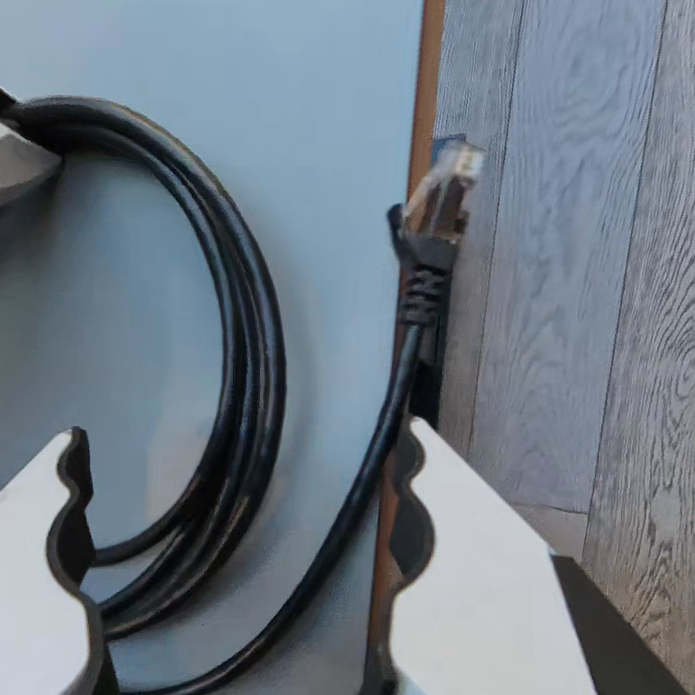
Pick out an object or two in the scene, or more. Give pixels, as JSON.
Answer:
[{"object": "clear-tipped connector", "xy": [435, 211]}]

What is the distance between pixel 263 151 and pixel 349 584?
0.400 ft

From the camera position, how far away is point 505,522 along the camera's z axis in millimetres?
99

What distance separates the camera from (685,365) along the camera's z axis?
2.719ft

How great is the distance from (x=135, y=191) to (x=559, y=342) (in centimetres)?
77.4

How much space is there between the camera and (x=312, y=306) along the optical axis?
160 mm

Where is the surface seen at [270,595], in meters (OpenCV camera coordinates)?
(-0.023, 0.073, 0.151)

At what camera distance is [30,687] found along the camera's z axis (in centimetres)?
5.6

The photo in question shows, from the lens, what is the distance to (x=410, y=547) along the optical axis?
99 millimetres

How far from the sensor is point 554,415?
0.853 meters

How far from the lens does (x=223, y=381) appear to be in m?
0.151

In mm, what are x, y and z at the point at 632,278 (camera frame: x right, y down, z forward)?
(359, -70, 860)

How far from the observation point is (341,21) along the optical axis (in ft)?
0.552
